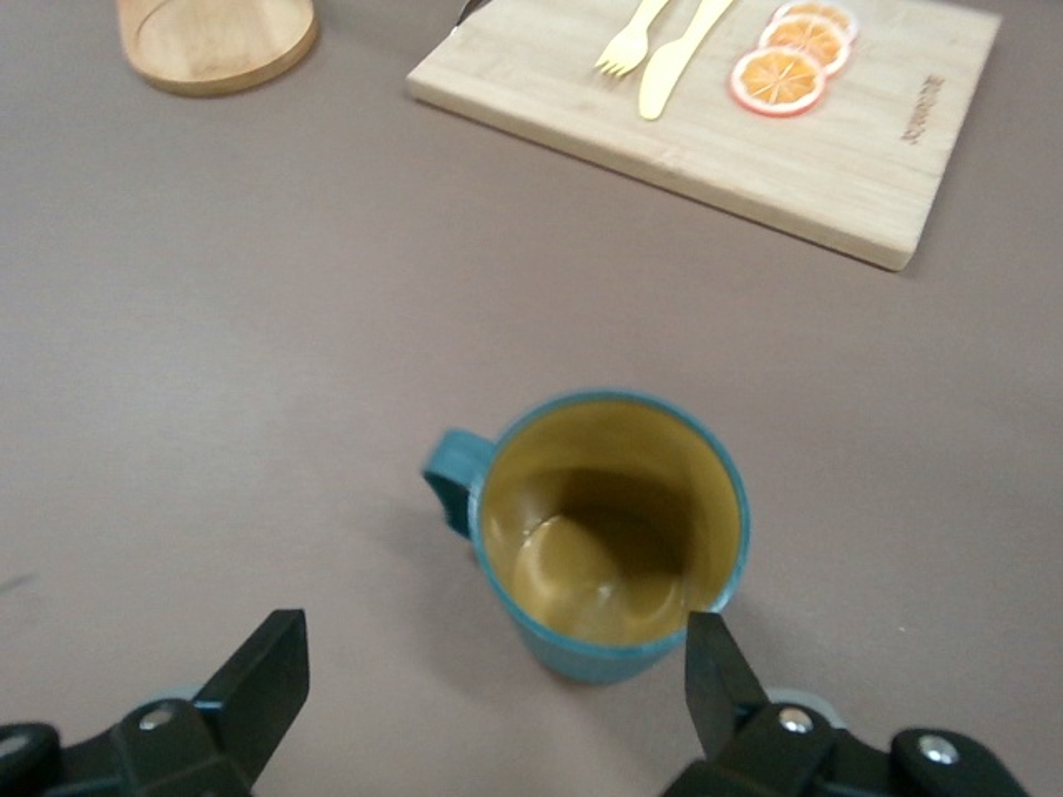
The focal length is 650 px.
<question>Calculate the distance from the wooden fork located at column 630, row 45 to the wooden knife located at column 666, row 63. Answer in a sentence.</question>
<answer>The wooden knife located at column 666, row 63 lies at a distance from the wooden fork located at column 630, row 45 of about 0.029 m.</answer>
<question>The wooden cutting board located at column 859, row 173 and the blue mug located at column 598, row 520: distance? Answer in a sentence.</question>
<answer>Measured point to point, the wooden cutting board located at column 859, row 173 and the blue mug located at column 598, row 520 are 0.260 m apart.</answer>
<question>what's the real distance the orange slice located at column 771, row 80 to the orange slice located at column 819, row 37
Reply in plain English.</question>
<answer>Straight-line distance, the orange slice located at column 771, row 80 to the orange slice located at column 819, row 37: 0.058 m.</answer>
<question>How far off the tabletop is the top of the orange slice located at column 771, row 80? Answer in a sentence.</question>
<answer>The top of the orange slice located at column 771, row 80 is 0.024 m above the tabletop.</answer>
